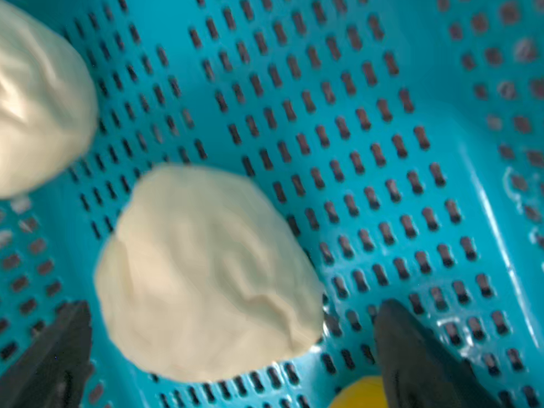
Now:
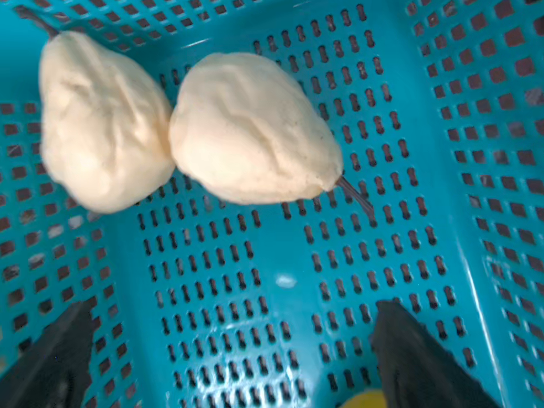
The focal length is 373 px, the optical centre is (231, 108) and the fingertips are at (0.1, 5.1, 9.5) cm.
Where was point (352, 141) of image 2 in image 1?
[320, 65]
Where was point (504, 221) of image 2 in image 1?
[538, 146]
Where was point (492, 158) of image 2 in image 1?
[514, 54]
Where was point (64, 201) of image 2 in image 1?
out of view
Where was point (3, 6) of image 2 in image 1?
out of view
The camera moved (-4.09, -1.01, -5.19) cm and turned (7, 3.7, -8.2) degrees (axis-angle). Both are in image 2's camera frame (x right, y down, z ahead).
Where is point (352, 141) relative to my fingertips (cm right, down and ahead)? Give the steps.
Same point in image 1: (320, 65)
Lens distortion: small
Corrected for the turn = (320, 65) rotated by (-7, -3.7, 8.2) degrees = (296, 122)
Disparity in x = 296 - 352 = -56 px
Pixels from centre = 296 - 231 = 65 px
Depth = (focal length · move right - pixels from centre · move ahead) / disparity = (373 · (-4.09) - 65 · (-5.19)) / (-56) = (-1525.57 - (-337.35)) / (-56) = -1188.22 / (-56) = 21.2 cm
Right of the camera ≈ 6.9 cm
Down from the camera ≈ 1.7 cm
Offset = (right, down, depth) - fingertips = (6.9, 1.7, 21.2) - (0.1, 5.1, 9.5) = (6.8, -3.4, 11.7) cm
Is that point where the fingertips would close? no
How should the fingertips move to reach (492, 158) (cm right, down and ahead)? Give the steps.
Same point in image 1: (514, 54)
Lens distortion: small, but non-square pixels can throw off triangulation
Estimated depth ≈ 16.9 cm
Right of the camera ≈ 11.9 cm
Down from the camera ≈ 2.1 cm
Offset = (right, down, depth) - fingertips = (11.9, 2.1, 16.9) - (0.1, 5.1, 9.5) = (11.8, -3.0, 7.4) cm
Is that point where the fingertips would close? no
